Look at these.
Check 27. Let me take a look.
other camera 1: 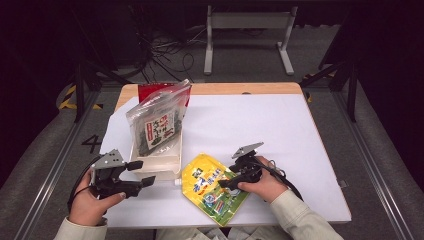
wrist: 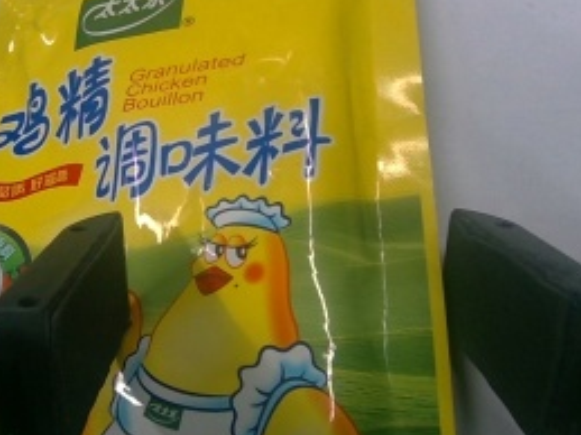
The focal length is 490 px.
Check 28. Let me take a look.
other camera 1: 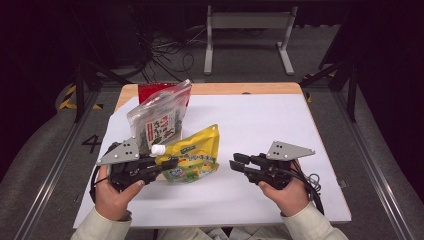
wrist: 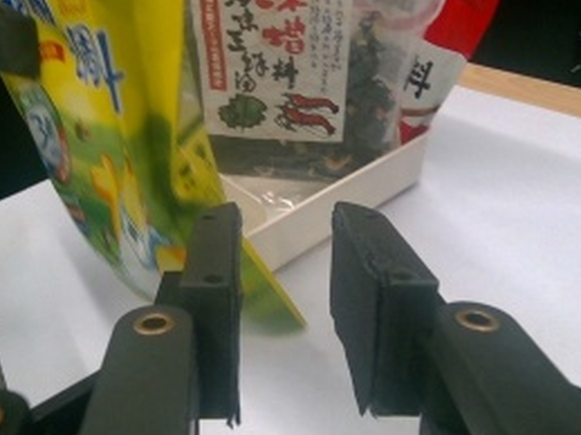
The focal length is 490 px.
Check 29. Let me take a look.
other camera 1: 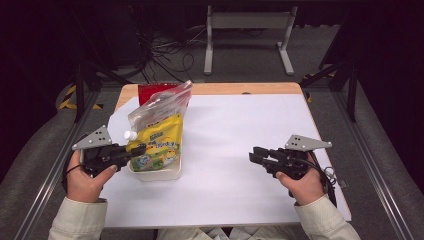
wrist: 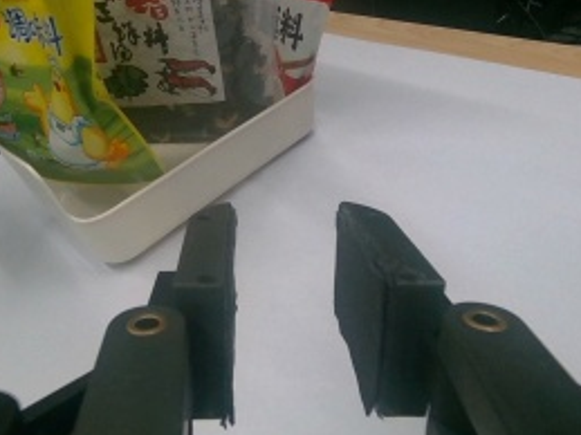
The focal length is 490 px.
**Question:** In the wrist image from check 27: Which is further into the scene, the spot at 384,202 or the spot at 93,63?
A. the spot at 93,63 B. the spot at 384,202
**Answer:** A.

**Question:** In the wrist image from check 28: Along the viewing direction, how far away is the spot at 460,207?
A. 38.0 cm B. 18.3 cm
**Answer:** A.

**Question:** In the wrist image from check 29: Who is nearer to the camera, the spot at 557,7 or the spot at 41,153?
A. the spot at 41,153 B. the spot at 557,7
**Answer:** A.

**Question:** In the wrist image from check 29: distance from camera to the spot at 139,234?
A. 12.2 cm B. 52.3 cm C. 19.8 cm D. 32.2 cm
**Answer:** D.

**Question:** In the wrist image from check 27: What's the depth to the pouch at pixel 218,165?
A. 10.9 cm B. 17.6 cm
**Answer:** A.

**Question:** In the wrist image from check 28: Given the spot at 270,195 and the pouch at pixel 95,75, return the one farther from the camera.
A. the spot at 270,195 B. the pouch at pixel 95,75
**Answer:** A.

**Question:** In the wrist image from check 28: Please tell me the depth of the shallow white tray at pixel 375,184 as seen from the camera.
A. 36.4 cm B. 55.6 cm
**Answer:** A.

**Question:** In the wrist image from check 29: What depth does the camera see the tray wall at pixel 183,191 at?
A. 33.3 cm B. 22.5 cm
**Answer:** A.

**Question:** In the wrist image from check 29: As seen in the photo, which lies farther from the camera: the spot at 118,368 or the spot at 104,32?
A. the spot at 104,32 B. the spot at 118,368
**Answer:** A.

